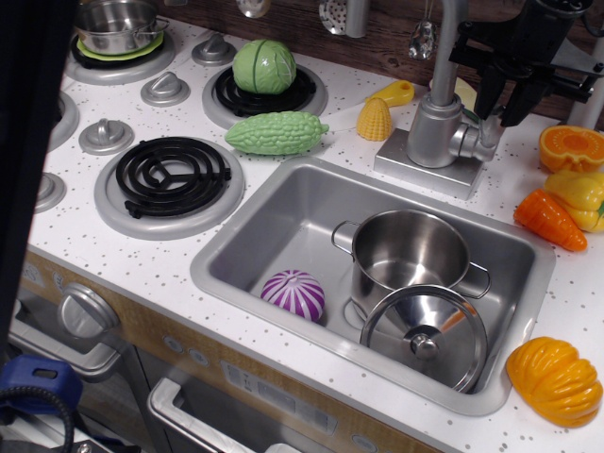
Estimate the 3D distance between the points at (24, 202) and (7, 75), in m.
0.031
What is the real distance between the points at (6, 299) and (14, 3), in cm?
7.4
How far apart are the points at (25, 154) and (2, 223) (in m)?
0.018
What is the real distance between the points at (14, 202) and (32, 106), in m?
0.024
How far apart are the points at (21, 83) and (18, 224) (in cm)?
3.5
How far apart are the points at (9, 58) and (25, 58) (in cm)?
0.3
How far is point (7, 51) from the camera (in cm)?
11.6
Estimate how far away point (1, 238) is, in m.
0.137
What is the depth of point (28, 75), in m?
0.122
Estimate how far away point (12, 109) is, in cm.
12.3
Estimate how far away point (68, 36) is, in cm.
12.4
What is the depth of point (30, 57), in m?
0.120
